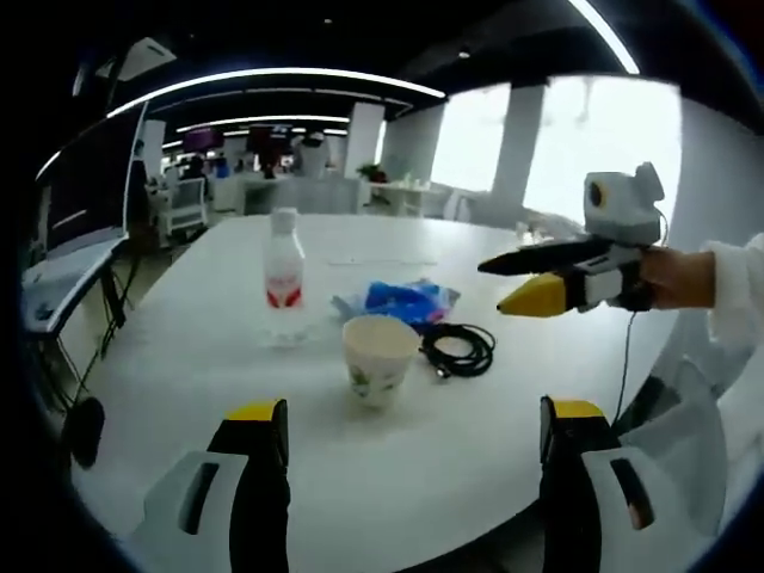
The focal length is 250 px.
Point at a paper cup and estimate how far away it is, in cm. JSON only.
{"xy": [381, 357], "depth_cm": 21.3}
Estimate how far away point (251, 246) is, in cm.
61.5
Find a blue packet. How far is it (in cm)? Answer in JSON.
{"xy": [401, 299], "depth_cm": 41.3}
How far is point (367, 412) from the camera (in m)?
0.25
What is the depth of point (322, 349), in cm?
32.4
